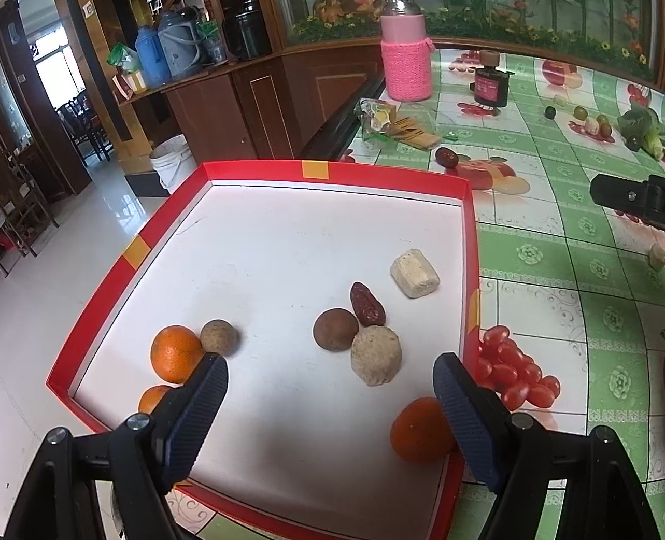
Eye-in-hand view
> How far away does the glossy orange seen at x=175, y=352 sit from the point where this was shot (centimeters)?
16.0cm.
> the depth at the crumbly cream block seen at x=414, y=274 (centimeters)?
18.8cm.
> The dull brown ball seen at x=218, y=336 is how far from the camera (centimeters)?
17.4cm.
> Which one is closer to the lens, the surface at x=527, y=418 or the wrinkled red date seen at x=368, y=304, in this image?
The surface at x=527, y=418.
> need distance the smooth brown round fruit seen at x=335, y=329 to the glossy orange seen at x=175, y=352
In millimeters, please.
91mm.
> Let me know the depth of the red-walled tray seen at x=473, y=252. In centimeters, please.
19.3cm.
